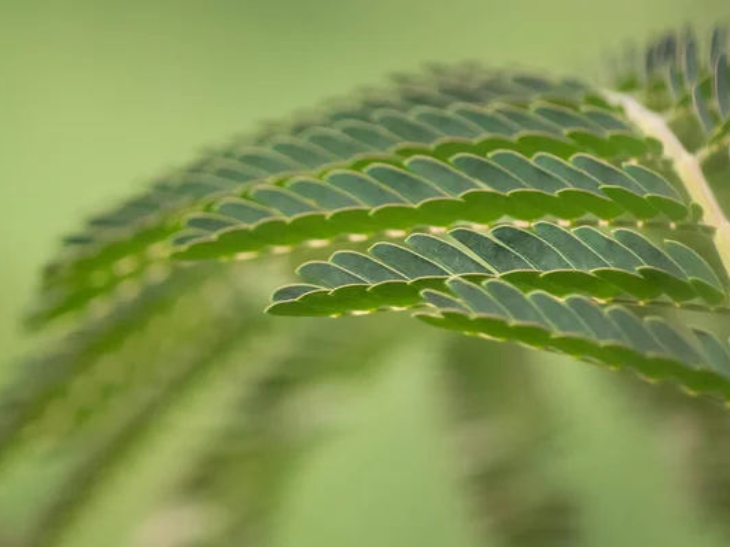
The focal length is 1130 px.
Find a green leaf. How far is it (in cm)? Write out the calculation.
Pixel: (519, 268)
Opposite edges: (276, 296), (704, 263)
Span in the image = sqrt((704 - 276)^2 + (296 - 263)^2) = 429 px
True span: about 3.3 cm
Depth = focal length * true span / span in the image = 1130 * 3.3 / 429 = 8.7 cm
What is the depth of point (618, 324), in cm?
8.0
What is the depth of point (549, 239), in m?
0.09
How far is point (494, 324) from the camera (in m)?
0.08
